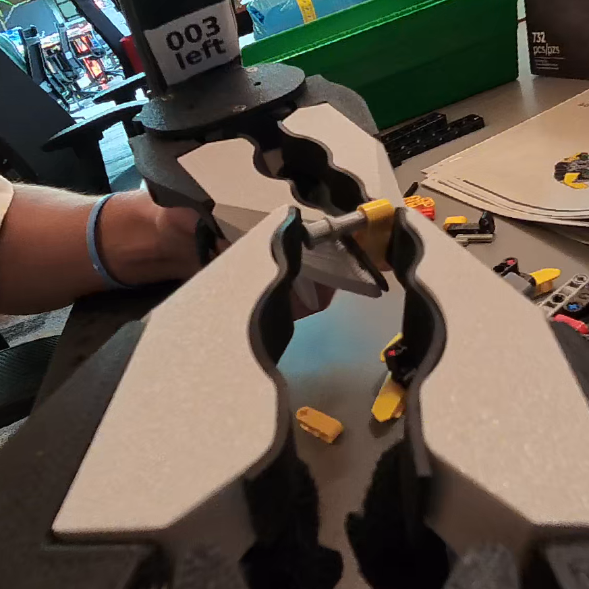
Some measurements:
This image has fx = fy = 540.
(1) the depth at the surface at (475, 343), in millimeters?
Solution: About 87 millimeters from the camera.
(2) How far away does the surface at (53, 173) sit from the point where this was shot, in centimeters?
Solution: 130.4 centimeters from the camera.
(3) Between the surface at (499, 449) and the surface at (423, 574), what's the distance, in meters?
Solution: Around 0.133 meters.
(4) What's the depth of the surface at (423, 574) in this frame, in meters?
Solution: Depth: 0.181 meters.
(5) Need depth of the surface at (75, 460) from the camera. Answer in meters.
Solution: Its depth is about 0.076 meters.
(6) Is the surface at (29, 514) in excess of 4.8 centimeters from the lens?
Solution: yes
